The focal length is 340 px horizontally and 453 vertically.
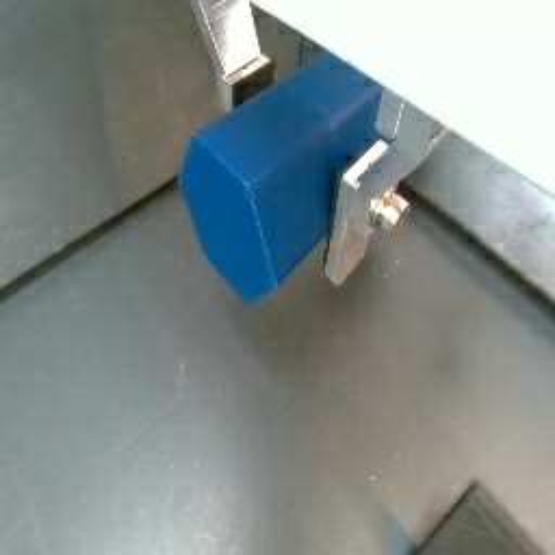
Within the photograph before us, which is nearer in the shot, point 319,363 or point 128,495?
point 128,495

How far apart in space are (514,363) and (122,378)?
0.210 metres

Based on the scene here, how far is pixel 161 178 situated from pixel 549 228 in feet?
0.781

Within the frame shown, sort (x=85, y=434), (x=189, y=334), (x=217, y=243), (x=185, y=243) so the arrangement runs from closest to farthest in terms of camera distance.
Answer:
(x=217, y=243) → (x=85, y=434) → (x=189, y=334) → (x=185, y=243)

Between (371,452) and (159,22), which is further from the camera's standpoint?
(159,22)

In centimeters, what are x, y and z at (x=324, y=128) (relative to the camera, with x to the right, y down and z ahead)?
(1.8, -3.9, 11.8)

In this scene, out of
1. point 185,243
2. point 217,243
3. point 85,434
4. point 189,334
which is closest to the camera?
point 217,243

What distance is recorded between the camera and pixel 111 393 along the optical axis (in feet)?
0.545

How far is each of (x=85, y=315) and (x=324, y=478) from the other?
0.140 meters

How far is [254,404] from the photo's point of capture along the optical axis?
168 mm

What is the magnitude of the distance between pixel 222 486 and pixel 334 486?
0.051 metres

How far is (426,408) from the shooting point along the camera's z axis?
171 millimetres

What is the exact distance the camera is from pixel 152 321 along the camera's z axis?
0.186 meters

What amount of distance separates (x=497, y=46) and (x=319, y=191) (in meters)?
0.068

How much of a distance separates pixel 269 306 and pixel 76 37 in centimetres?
15.9

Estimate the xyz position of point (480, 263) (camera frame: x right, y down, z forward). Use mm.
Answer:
(135, -8, 217)

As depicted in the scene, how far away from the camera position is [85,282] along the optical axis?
19.5 cm

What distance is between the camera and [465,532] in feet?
0.398

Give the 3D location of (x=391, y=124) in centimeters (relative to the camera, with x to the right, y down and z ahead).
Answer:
(3.7, -3.5, 10.2)

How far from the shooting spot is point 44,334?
17.9 cm

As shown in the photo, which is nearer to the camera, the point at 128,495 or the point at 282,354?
the point at 128,495

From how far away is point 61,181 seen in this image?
0.632 feet

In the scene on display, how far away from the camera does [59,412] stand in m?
0.161
